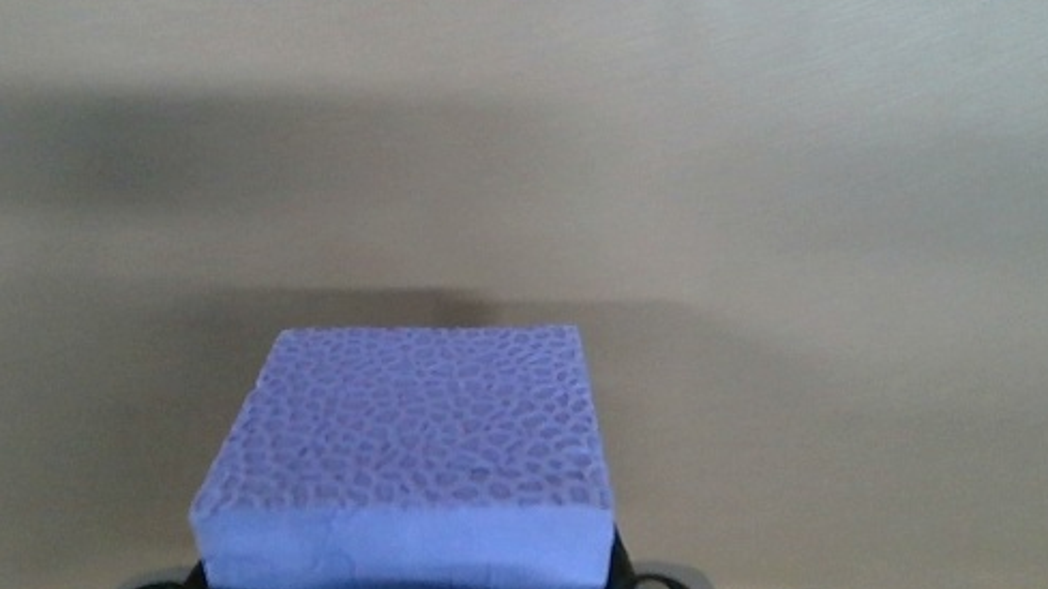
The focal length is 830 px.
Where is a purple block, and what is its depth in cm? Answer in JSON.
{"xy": [401, 517], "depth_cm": 11.1}
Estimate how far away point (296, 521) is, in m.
0.111
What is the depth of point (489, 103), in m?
0.203
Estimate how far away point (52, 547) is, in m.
0.229
